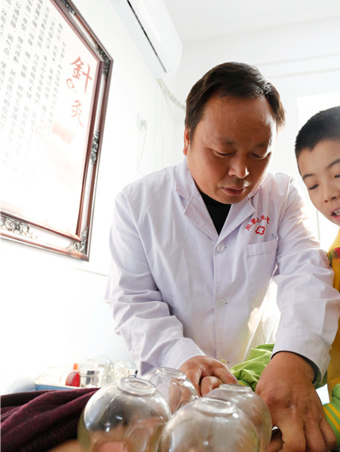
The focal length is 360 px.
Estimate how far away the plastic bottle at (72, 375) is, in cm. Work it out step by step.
Opposite edges: (75, 363), (73, 387)
Actual span ≈ 8.9 cm
Apparent span = √((75 − 73)² + (387 − 363)²) = 24 px
Distance from the camera = focal length × actual span ÷ apparent span = 360 × 8.9 ÷ 24 = 133.5 cm
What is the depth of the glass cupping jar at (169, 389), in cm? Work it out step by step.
Opposite edges: (156, 369), (184, 405)
Actual span ≈ 6.2 cm
Apparent span = √((184 − 156)² + (405 − 369)²) = 46 px
Distance from the camera = focal length × actual span ÷ apparent span = 360 × 6.2 ÷ 46 = 48.5 cm
